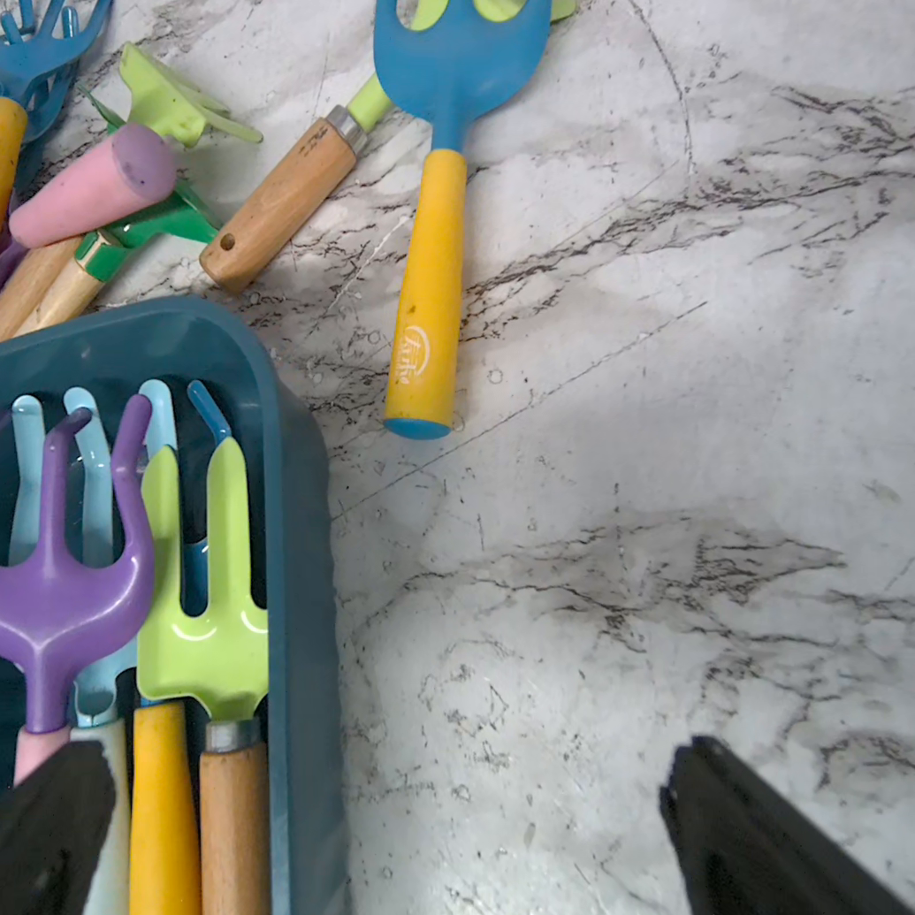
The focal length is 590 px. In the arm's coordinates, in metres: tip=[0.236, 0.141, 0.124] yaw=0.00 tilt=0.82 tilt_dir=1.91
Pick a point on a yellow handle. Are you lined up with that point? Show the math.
Yellow handle: at (430, 301)
Where the gripper would land, going straight down: (504, 708)
Error right in the picture ≈ -0.016 m
Error up in the picture ≈ 0.130 m
Picture right, in the arm's axes = (cos(yaw), sin(yaw)) = (cos(0.00), sin(0.00)) = (1.000, 0.000)
Picture up, in the arm's axes = (-sin(yaw), cos(yaw)) = (0.000, 1.000)
Move = error right * picture right + error up * picture up = -0.016 * (1.000, 0.000) + 0.130 * (0.000, 1.000) = (-0.016, 0.130) m
Target = tip + move = (0.236, 0.141) + (-0.016, 0.130) = (0.220, 0.271) m
Distance to move = sqrt((-0.016)^2 + 0.130^2) = 0.131 m
Lined up (within 0.02 m)? 0.131 >= 0.02, so no
